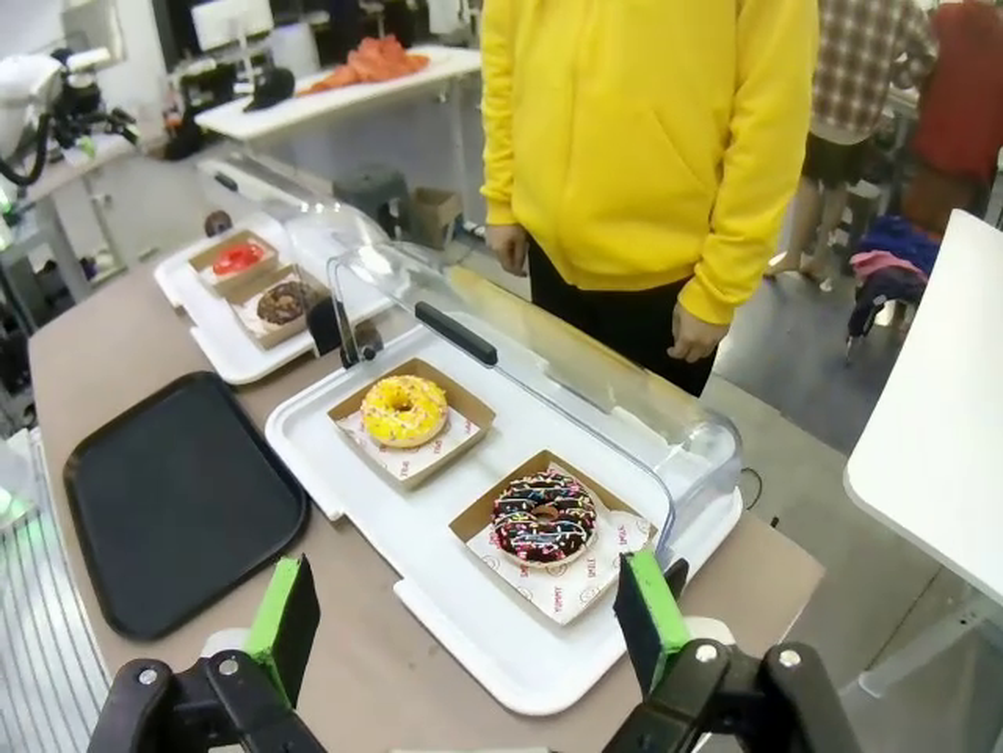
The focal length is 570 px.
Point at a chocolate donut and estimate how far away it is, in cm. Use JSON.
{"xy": [544, 513], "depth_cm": 50.2}
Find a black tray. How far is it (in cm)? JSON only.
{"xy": [182, 498], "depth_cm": 56.7}
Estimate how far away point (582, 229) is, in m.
0.76
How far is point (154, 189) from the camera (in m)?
3.21
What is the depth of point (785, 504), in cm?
142.4
